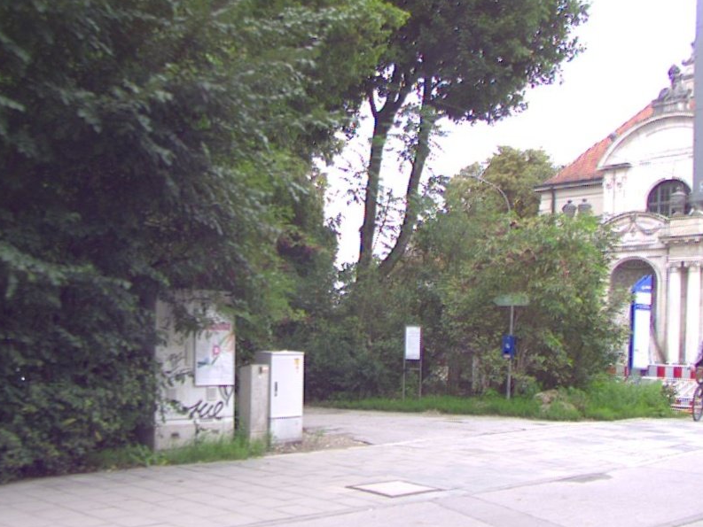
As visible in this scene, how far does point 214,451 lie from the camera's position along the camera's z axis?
9.84 metres

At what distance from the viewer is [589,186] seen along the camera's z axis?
6139cm

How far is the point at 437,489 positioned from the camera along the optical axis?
8.46 m

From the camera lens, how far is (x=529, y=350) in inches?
758

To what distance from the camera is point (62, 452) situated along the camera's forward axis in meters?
8.07

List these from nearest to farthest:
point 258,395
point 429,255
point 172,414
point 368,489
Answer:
1. point 368,489
2. point 172,414
3. point 258,395
4. point 429,255

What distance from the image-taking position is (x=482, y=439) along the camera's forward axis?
12.7m

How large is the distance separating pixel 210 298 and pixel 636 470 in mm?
5270

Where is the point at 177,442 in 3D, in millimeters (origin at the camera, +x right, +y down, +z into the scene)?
(-1993, 1976, 9820)

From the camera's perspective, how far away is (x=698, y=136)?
10.1m

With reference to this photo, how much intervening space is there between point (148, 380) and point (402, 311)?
13300mm

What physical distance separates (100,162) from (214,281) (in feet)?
6.29

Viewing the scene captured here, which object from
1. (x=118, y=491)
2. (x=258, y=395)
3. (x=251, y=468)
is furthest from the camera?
(x=258, y=395)

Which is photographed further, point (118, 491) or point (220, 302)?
point (220, 302)

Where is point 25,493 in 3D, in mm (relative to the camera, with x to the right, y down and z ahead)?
(-2707, 1834, 6883)

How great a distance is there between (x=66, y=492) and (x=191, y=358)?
3273 millimetres

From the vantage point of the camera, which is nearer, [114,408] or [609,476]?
[114,408]

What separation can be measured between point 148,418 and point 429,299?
13.1 metres

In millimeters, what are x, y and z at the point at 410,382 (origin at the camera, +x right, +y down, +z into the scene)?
(1236, 2523, 19623)

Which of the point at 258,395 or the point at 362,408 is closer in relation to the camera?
the point at 258,395

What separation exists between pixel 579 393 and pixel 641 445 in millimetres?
4902

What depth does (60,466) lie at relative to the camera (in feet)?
26.8

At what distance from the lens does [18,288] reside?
24.8 feet
